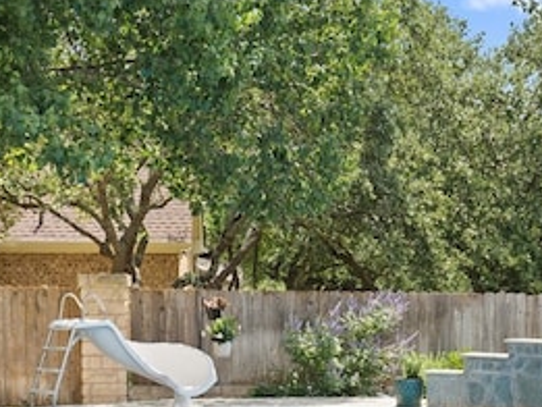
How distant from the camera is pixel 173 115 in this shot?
1098 centimetres

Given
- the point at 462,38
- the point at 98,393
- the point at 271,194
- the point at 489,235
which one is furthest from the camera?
the point at 462,38

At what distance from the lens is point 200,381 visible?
43.1 feet

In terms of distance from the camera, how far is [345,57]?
1171cm

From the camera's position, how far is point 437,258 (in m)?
18.2

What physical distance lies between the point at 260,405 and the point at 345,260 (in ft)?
30.1

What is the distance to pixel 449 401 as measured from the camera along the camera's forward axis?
12898mm

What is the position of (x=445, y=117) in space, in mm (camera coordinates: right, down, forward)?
(3346, -1650, 20265)

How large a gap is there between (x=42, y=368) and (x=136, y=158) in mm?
3376

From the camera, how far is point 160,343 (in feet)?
45.3

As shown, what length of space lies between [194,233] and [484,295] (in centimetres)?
856

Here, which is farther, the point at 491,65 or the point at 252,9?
the point at 491,65

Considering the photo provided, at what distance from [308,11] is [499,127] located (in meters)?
9.75

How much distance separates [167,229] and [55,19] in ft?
41.3

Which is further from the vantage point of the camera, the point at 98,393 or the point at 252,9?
the point at 98,393

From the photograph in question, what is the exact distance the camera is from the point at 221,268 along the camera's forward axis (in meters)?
23.0

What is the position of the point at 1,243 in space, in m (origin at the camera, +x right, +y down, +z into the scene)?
(-5.56, 0.85, 22.32)

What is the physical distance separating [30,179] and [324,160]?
9.29m

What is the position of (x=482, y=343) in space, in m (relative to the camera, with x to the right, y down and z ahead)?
(3.11, 2.06, 15.33)

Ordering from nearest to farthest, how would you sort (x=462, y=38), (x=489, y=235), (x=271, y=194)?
(x=271, y=194), (x=489, y=235), (x=462, y=38)

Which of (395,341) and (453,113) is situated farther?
(453,113)

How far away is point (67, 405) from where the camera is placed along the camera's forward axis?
532 inches

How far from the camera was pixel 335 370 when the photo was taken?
14.2 meters
